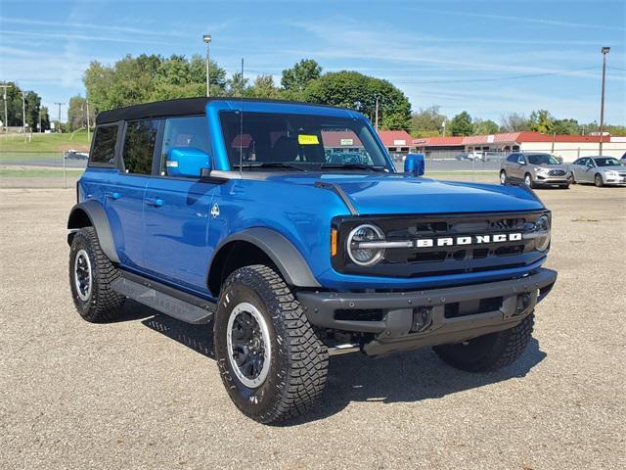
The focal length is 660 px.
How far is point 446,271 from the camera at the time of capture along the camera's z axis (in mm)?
3766

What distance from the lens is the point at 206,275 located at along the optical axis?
4414 mm

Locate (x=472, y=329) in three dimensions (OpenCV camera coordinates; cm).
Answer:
(94, 55, 385)

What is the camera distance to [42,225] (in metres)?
14.0

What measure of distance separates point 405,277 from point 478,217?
601 mm

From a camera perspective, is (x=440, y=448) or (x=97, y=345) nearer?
(x=440, y=448)

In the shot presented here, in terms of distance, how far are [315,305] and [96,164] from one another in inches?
154

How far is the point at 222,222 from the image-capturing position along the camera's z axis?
425cm

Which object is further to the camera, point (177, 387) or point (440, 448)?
point (177, 387)

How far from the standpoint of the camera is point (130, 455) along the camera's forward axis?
348cm

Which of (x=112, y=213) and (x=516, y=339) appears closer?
(x=516, y=339)

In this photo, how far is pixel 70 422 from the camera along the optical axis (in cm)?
390

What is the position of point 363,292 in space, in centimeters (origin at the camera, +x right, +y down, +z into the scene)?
(28, 31, 359)

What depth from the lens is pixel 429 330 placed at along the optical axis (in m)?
3.59

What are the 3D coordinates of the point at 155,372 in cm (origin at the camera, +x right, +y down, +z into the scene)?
(-116, 101, 482)

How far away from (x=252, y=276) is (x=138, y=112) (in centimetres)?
260

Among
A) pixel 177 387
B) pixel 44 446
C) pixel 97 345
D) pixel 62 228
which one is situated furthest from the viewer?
pixel 62 228

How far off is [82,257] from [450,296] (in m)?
3.94

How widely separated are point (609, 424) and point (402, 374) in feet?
4.80

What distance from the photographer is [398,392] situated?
4.51 metres

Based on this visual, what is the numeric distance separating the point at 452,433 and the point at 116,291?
10.4 feet

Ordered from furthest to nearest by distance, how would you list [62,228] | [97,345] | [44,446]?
[62,228] → [97,345] → [44,446]

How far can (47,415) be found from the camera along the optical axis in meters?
4.00
